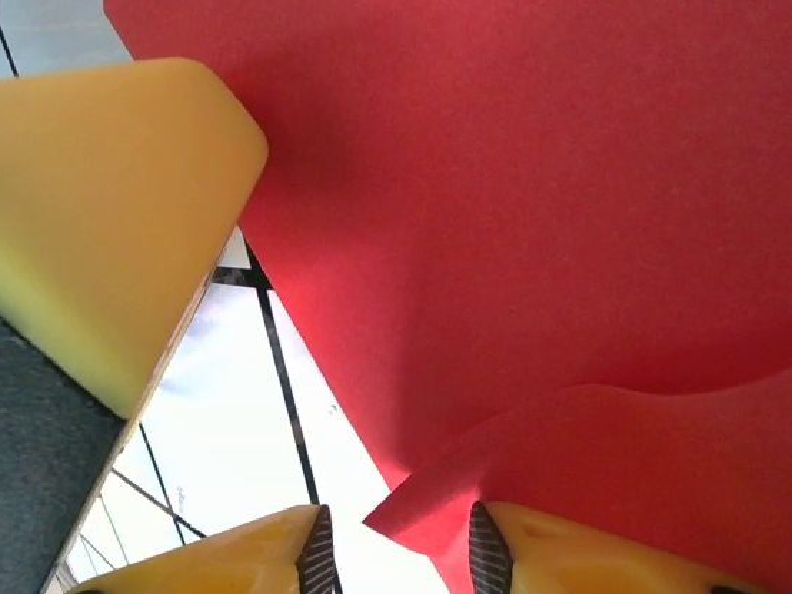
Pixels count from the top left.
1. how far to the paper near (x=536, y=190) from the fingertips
approx. 2.3 inches
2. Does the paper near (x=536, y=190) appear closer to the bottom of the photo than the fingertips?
no
